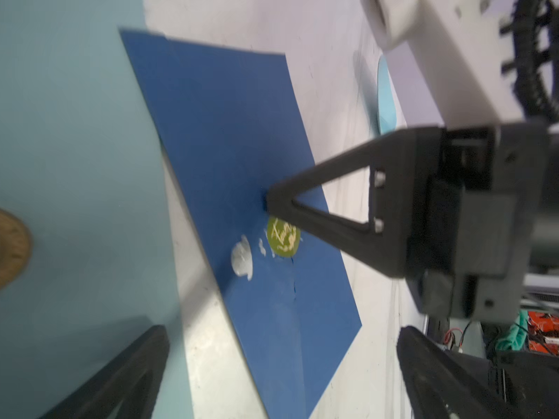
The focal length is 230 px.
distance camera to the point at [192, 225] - 12 cm
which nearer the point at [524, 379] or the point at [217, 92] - The point at [217, 92]
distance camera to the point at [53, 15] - 9 cm
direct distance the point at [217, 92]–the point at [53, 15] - 7 cm
